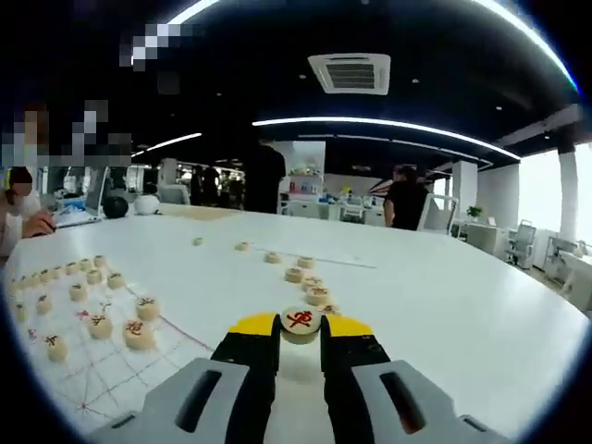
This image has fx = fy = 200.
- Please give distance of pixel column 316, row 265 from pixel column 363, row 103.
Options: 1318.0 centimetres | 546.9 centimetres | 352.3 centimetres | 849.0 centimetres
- 352.3 centimetres
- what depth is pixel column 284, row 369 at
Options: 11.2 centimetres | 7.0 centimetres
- 11.2 centimetres
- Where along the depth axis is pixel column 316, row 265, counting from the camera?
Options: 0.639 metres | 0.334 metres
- 0.334 metres
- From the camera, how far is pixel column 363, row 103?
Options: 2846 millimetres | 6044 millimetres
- 2846 millimetres
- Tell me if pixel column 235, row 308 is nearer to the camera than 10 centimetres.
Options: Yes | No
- No
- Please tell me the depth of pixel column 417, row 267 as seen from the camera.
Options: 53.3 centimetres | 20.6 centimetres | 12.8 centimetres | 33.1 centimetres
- 33.1 centimetres
